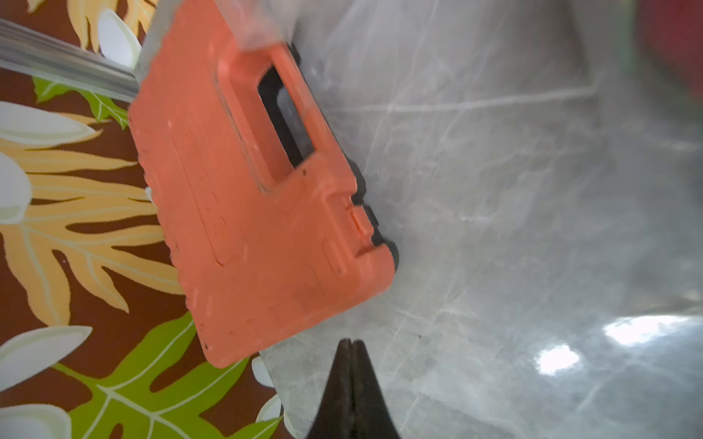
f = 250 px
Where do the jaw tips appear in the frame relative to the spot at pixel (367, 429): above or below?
above
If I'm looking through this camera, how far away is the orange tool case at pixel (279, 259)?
16.3 cm
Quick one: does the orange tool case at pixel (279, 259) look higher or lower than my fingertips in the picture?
higher
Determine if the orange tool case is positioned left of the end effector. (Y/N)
Y
